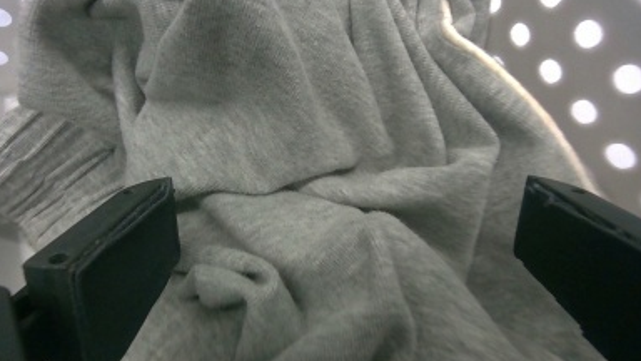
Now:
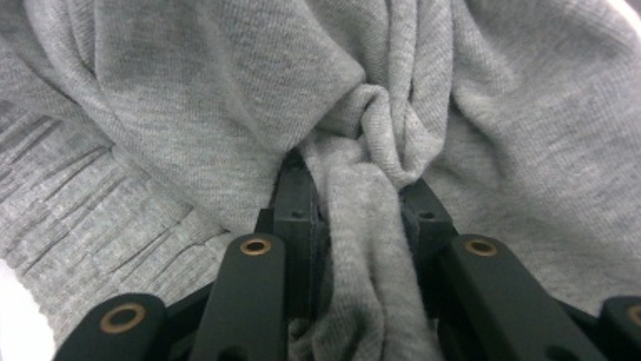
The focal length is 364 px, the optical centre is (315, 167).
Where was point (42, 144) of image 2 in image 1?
[90, 177]
